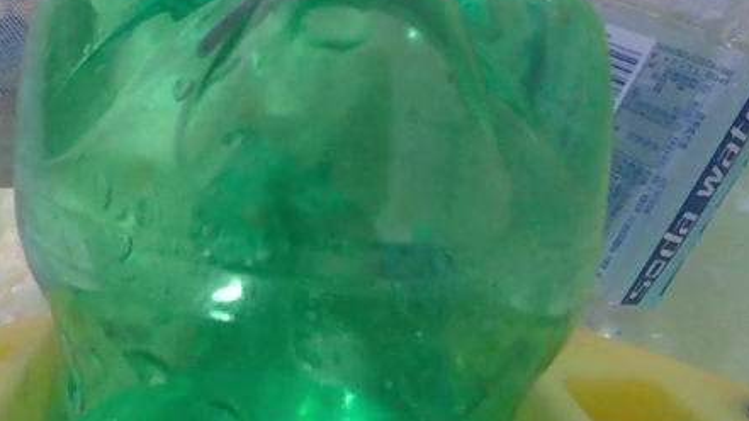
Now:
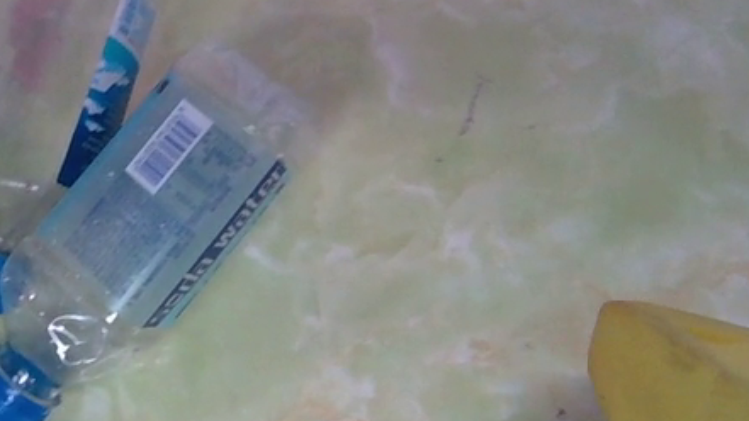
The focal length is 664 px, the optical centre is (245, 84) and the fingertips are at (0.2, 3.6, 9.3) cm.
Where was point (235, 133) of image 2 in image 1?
[691, 47]
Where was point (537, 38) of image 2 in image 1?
out of view
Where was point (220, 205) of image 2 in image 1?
[695, 139]
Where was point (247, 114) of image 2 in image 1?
[702, 21]
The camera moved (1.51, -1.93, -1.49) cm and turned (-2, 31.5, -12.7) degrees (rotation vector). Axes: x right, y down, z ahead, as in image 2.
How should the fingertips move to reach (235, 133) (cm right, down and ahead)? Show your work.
Match in image 1: (691, 47)
Lens distortion: small
Without the rotation = (691, 47) rotated by (2, -31.5, 12.7) degrees = (275, 77)
Parallax in y = 77 - 133 = -56 px
Pixels from centre = 77 - 84 = -7 px
Depth = (focal length * move down - pixels from centre * move ahead) / parallax = (664 * (-1.93) - (-7) * (-1.49)) / (-56) = (-1281.52 - 10.43) / (-56) = -1291.95 / (-56) = 23.1 cm
Right of the camera = (x - centre x) * depth / focal length = (235 - 245) * 23.1 / 664 = -0.3 cm
Down from the camera = (y - centre y) * depth / focal length = (133 - 84) * 23.1 / 664 = 1.7 cm
Offset = (right, down, depth) - fingertips = (-0.3, 1.7, 23.1) - (0.2, 3.6, 9.3) = (-0.5, -1.9, 13.8) cm
Would the fingertips close on that exact spot? no
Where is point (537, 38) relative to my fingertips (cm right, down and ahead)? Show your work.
Match in image 1: out of view, so can't triangulate
Estimated depth: about 27.6 cm
Right of the camera = (x - centre x) * depth / focal length = (537 - 245) * 27.6 / 664 = 12.1 cm
Down from the camera = (y - centre y) * depth / focal length = (38 - 84) * 27.6 / 664 = -1.9 cm
Offset = (right, down, depth) - fingertips = (12.1, -1.9, 27.6) - (0.2, 3.6, 9.3) = (11.9, -5.5, 18.3) cm
Would the fingertips close on that exact spot? no
